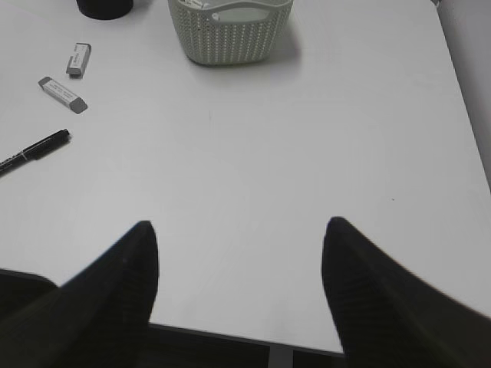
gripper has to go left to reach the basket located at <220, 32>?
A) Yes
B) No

A

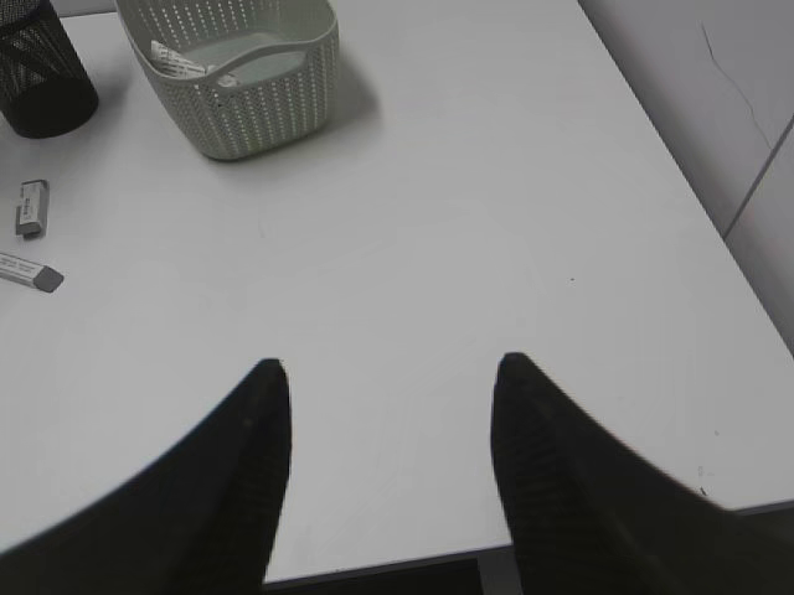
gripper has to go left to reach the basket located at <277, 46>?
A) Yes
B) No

A

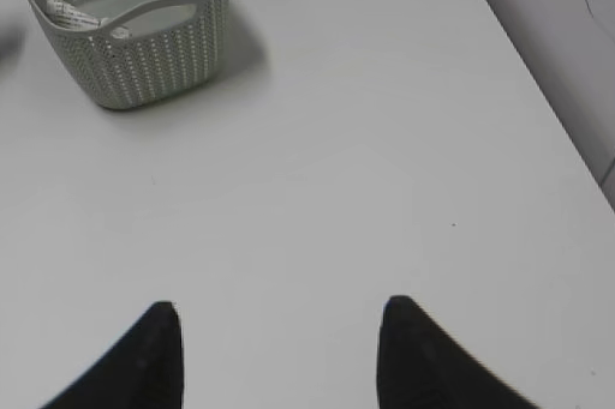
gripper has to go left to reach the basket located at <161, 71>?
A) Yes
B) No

A

